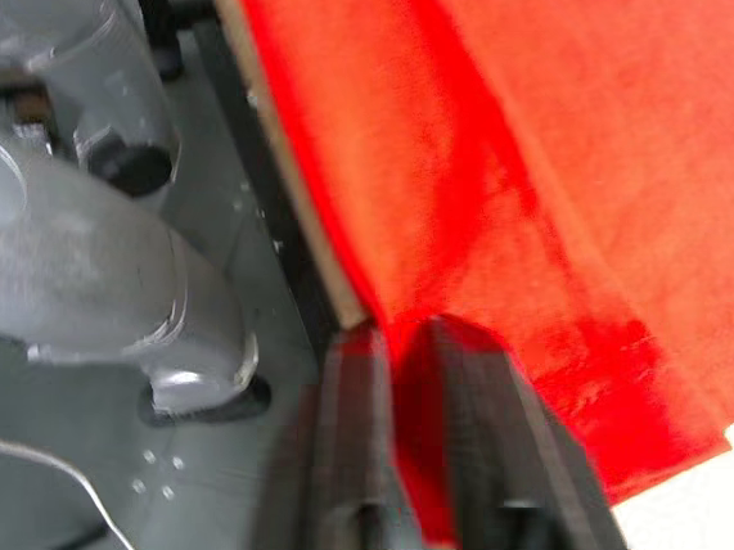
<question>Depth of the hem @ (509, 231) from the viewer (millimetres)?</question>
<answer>104 mm.</answer>
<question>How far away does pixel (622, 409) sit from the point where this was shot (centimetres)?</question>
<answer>9.7 cm.</answer>
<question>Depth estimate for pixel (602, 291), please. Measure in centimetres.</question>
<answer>10.1 cm.</answer>
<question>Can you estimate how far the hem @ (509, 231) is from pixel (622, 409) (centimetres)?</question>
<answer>4.1 cm.</answer>
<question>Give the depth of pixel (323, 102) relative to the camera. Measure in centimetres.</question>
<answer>10.9 cm.</answer>
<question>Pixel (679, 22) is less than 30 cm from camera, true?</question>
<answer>Yes.</answer>
